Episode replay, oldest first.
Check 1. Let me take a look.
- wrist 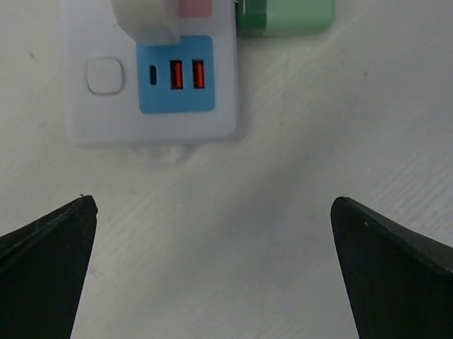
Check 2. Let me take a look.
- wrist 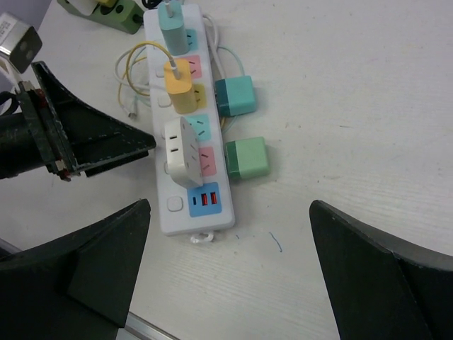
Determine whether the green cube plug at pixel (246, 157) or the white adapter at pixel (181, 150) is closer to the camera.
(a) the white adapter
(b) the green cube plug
a
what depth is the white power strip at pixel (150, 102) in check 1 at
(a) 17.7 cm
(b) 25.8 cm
a
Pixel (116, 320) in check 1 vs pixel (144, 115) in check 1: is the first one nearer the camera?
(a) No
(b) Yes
a
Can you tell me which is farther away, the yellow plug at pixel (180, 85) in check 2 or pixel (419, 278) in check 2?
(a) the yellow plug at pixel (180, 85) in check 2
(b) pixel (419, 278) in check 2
a
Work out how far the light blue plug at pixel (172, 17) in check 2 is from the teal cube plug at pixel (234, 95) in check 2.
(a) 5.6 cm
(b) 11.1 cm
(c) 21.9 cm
b
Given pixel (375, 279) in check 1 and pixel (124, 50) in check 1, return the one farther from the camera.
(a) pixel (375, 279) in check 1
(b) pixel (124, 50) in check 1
b
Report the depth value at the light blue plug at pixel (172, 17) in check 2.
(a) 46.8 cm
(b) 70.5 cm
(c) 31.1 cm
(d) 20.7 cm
c
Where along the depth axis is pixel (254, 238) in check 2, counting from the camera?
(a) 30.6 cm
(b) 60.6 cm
a
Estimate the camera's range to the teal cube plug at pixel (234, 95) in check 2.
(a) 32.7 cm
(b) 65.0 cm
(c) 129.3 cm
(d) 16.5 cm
a
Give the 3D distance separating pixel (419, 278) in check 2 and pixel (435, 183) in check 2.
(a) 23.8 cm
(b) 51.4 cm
a
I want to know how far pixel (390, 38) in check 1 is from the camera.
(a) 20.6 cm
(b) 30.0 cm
a
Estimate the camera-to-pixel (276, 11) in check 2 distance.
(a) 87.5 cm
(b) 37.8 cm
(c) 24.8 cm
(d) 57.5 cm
b
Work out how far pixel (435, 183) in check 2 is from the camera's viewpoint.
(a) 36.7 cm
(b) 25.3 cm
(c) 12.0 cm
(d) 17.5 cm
b
